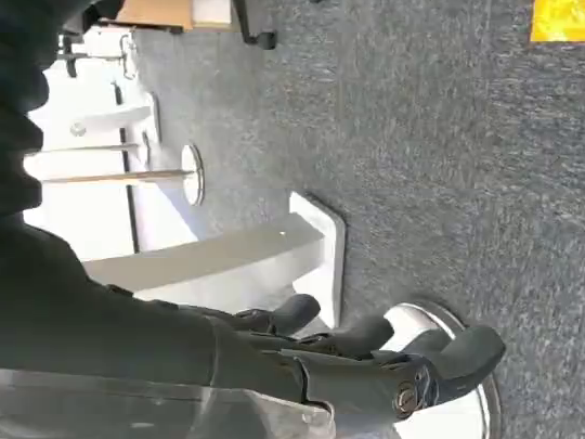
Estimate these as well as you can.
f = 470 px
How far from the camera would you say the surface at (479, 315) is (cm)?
78.4 centimetres
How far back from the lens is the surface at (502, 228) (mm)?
715 millimetres
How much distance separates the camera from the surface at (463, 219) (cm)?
79.4 centimetres
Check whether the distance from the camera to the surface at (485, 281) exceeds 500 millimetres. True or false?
true
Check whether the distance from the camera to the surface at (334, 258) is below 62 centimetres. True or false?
false
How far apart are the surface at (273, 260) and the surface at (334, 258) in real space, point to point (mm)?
152 millimetres
